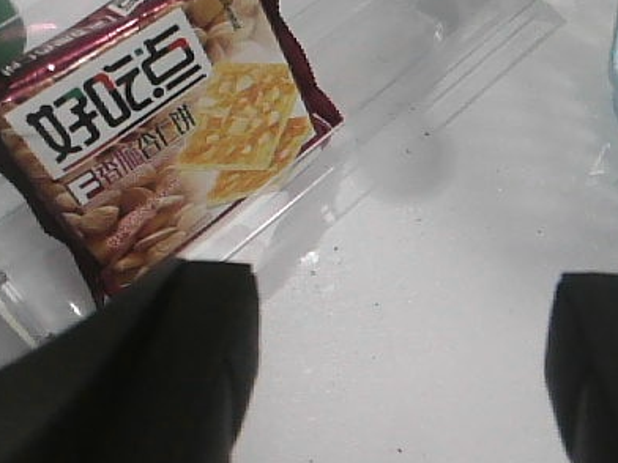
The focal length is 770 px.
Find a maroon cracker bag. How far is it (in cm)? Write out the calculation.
Location: (153, 114)
Edge pixels: (29, 200), (287, 28)
Size in pixels = √((287 − 29)² + (200 − 28)²) = 310 px
Physical size ≈ 13.4 cm
Depth = focal length × physical size ÷ size in pixels = 770 × 13.4 ÷ 310 = 33.3 cm
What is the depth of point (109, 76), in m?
0.308
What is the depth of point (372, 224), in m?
0.398
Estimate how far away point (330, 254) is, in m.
0.389
